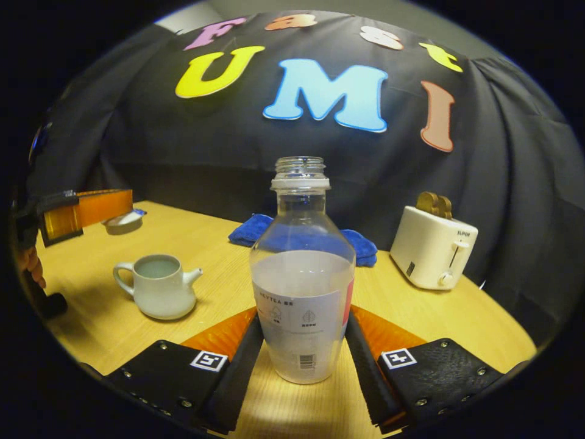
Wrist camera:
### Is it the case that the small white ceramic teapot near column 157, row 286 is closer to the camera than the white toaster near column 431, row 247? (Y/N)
Y.

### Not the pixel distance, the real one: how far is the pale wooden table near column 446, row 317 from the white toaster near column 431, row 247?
0.149 m.

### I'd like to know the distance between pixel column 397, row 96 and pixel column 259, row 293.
0.632 m.

